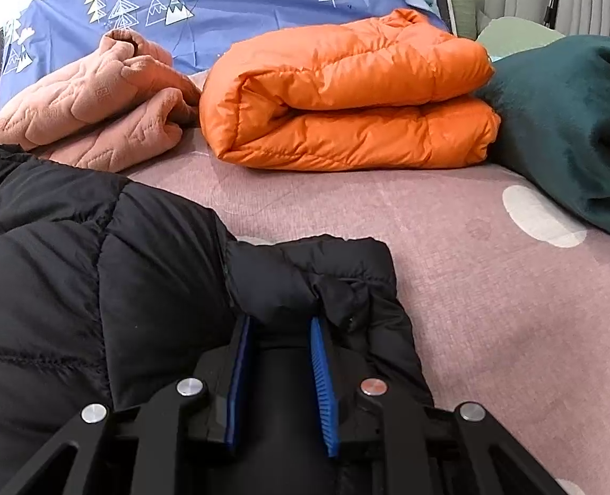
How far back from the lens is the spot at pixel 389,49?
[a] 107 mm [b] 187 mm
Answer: b
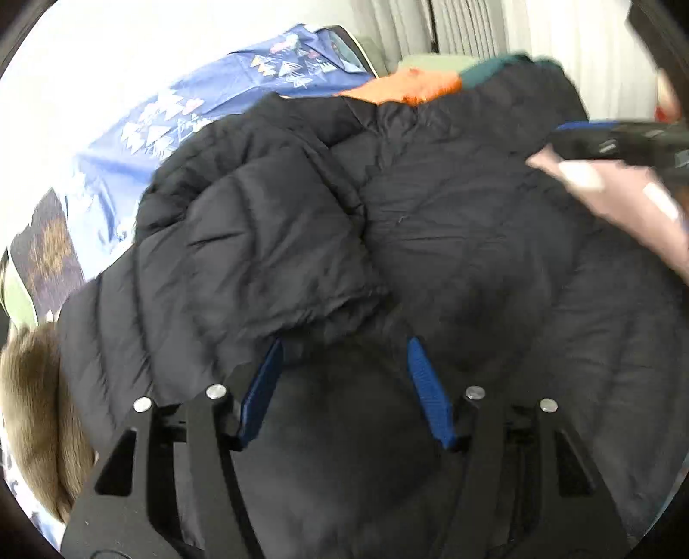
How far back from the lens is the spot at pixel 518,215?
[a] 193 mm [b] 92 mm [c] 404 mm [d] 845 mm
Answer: a
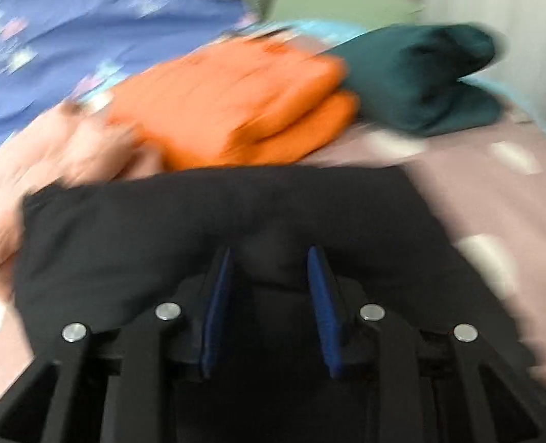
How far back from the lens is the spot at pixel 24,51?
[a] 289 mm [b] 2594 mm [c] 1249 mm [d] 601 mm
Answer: d
